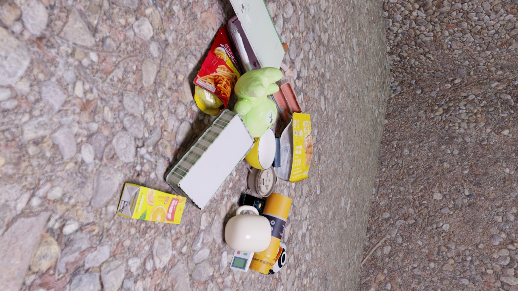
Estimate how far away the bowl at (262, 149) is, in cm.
102.7
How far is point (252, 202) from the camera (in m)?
1.073
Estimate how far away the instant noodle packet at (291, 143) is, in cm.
123.8
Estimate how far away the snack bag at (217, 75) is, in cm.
87.3
